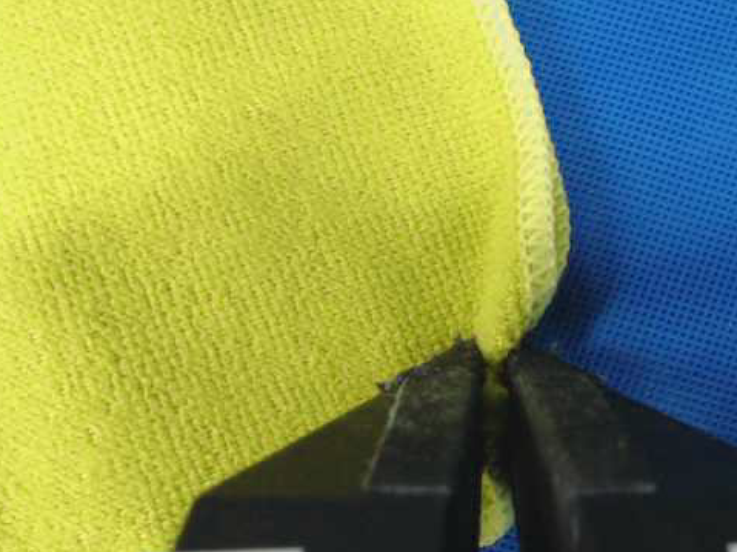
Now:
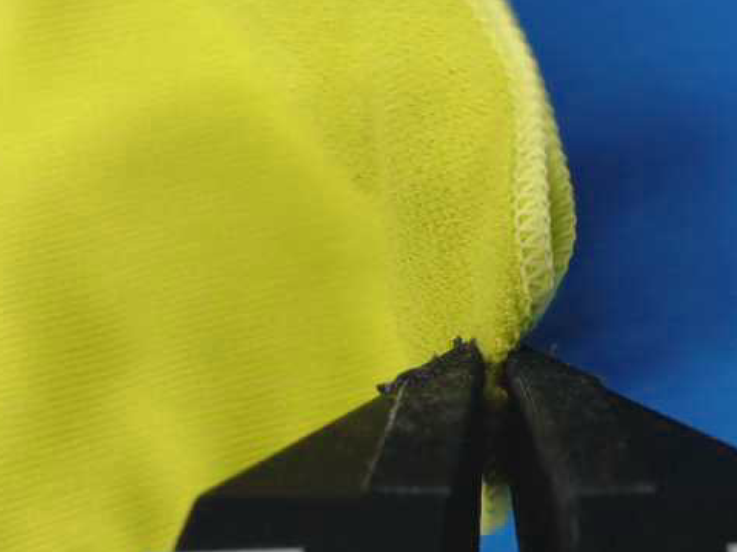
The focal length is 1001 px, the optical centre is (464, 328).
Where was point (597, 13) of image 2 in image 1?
out of view
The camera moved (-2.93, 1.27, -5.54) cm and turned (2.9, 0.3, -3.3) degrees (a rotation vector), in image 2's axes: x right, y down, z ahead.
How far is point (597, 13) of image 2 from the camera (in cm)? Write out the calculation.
In image 1: out of view, so can't triangulate
Depth: about 24.9 cm
